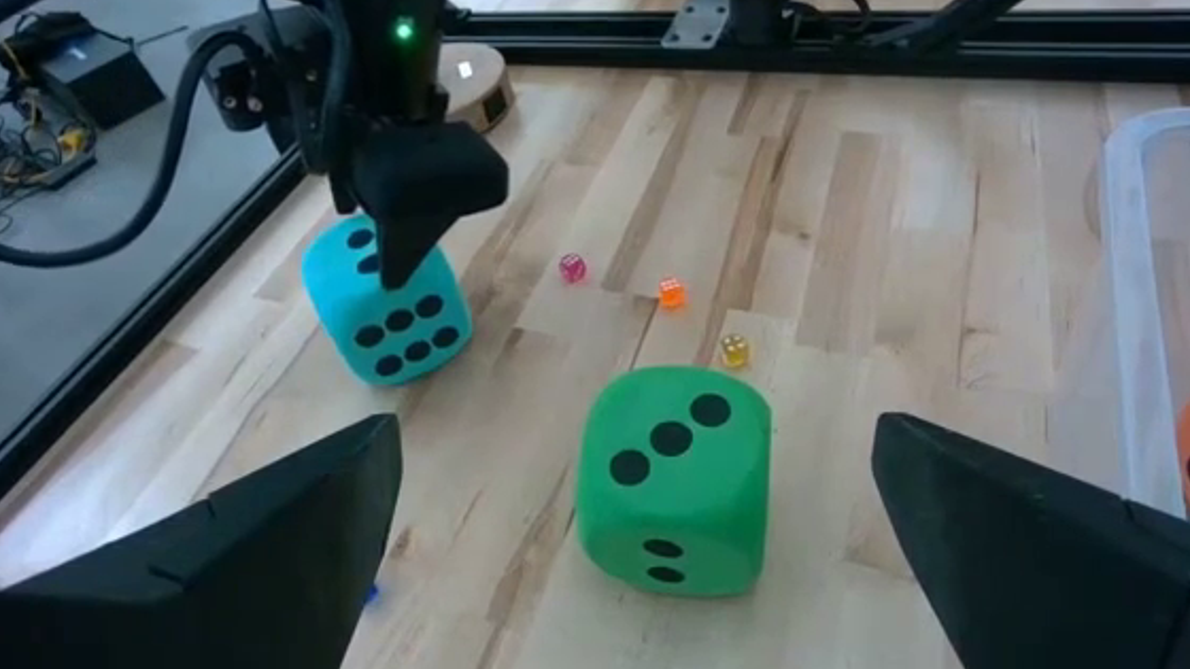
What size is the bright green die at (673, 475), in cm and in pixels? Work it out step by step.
Real size ≈ 10.0 cm
Endpoints: (666, 592), (680, 369)
Size in pixels = √((680 − 666)² + (592 − 369)²) = 223 px
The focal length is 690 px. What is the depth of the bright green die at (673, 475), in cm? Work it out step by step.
Depth = focal length × real size / size in pixels = 690 × 10.0 / 223 = 30.9 cm
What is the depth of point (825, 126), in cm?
54.0
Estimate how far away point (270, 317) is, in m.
0.505
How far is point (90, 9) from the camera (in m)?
3.727
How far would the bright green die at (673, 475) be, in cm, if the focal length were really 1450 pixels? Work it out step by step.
Depth = focal length × real size / size in pixels = 1450 × 10.0 / 223 = 65.0 cm
